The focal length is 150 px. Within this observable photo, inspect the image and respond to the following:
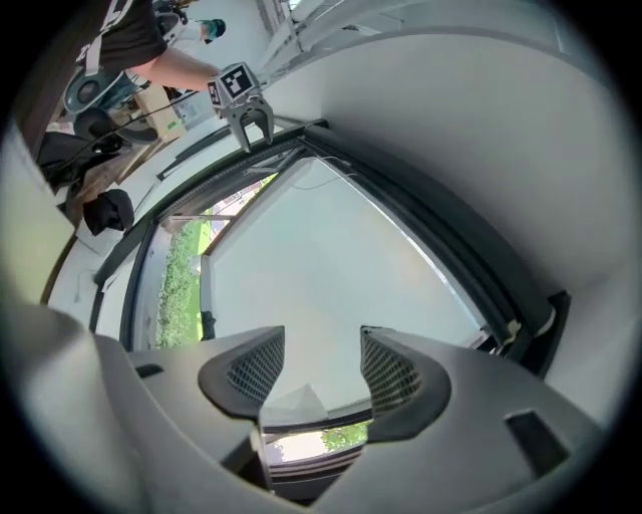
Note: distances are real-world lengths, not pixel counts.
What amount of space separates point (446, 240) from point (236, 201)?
30.76 inches

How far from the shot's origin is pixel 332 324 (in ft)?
1.068

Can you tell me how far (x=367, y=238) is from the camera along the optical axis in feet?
1.193

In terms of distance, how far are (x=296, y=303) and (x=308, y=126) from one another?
2.106 feet

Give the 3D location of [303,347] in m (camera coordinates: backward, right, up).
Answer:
(-0.332, -0.045, -0.228)

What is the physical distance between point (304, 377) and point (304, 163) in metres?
0.732

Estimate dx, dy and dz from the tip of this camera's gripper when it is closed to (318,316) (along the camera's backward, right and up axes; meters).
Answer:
(-0.241, -0.001, -0.098)

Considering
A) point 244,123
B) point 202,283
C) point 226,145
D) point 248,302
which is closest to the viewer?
point 244,123

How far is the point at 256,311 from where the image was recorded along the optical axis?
1.432ft

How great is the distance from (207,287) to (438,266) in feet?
2.824

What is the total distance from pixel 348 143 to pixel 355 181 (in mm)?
128

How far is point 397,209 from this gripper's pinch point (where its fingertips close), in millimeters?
248

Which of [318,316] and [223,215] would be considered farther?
[223,215]

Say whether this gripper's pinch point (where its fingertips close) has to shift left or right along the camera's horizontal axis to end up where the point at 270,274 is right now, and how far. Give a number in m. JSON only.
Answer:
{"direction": "left", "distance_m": 0.156}

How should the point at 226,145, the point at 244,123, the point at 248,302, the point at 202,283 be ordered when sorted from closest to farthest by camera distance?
the point at 244,123, the point at 248,302, the point at 202,283, the point at 226,145

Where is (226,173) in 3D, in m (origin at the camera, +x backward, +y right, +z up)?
(-0.491, -0.373, 0.316)

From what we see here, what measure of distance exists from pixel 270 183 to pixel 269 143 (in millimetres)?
287

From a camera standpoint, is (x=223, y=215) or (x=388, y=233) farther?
(x=223, y=215)

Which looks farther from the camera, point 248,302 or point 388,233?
point 248,302

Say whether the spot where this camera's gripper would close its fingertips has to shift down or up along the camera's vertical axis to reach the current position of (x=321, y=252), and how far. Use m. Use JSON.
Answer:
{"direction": "up", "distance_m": 0.057}

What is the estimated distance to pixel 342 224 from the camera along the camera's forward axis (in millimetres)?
411

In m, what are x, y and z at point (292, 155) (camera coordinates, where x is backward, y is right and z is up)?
(-0.551, -0.121, 0.407)

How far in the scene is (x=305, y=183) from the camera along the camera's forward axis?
0.547 metres

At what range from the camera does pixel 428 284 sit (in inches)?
10.53

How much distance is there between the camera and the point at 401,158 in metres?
0.340

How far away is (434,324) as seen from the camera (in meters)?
0.236

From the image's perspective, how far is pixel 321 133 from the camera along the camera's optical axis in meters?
0.431
